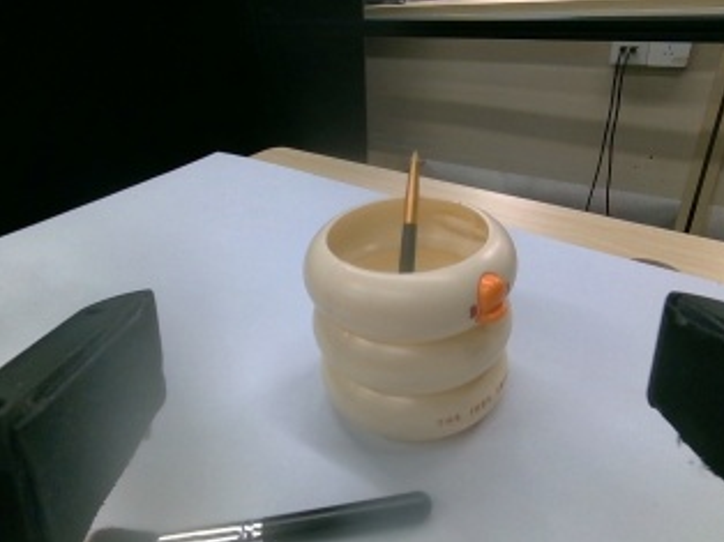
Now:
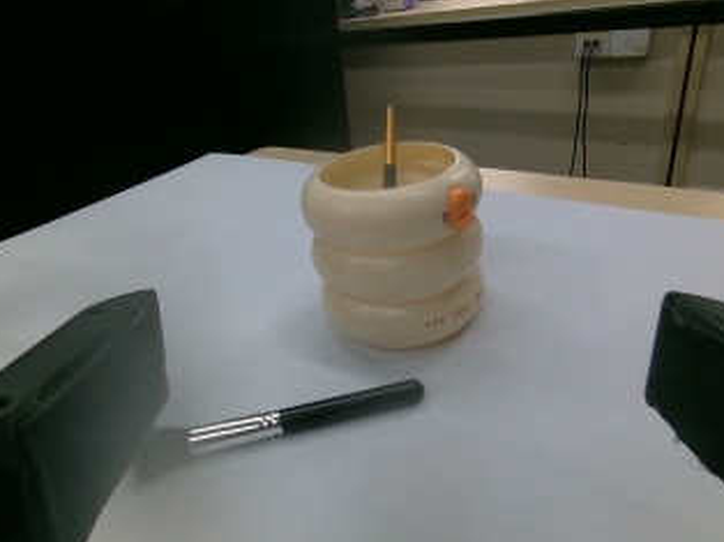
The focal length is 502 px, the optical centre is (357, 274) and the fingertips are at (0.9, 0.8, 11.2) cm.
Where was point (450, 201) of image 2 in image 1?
[481, 292]
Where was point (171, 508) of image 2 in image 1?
out of view
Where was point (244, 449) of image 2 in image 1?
out of view
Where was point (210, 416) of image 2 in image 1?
[182, 517]
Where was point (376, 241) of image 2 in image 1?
[389, 329]
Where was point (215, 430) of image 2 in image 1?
[186, 538]
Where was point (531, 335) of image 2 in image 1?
[558, 435]
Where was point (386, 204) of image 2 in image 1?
[403, 288]
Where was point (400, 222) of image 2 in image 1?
[418, 312]
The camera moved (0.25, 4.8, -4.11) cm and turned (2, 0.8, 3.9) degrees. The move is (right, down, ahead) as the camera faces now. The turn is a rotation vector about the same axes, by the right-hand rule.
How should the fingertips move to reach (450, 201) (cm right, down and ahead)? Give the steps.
Same point in image 1: (481, 292)
Lens distortion: small
With the camera's turn undone = (481, 292) rotated by (-2, -0.8, -3.9) degrees = (475, 301)
Shift in y = 301 - 201 = 100 px
Pixels from centre = 301 - 274 = 27 px
Depth = (focal length * move down - pixels from centre * move ahead) / shift = (502 * 4.8 - 27 * (-4.11)) / 100 = (2409.6 - (-110.97)) / 100 = 2520.57 / 100 = 25.2 cm
Right of the camera = (x - centre x) * depth / focal length = (450 - 357) * 25.2 / 502 = 4.7 cm
Down from the camera = (y - centre y) * depth / focal length = (201 - 274) * 25.2 / 502 = -3.7 cm
Offset = (right, down, depth) - fingertips = (4.7, -3.7, 25.2) - (0.9, 0.8, 11.2) = (3.8, -4.5, 14.0) cm
Would the fingertips close on that exact spot? no
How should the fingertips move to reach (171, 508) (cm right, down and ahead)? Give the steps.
Same point in image 1: out of view, so can't triangulate
Depth by eye ≈ 22.8 cm
Right of the camera = (x - centre x) * depth / focal length = (171 - 357) * 22.8 / 502 = -8.4 cm
Down from the camera = (y - centre y) * depth / focal length = (508 - 274) * 22.8 / 502 = 10.6 cm
Offset = (right, down, depth) - fingertips = (-8.4, 10.6, 22.8) - (0.9, 0.8, 11.2) = (-9.3, 9.8, 11.6) cm
Would the fingertips close on that exact spot? no
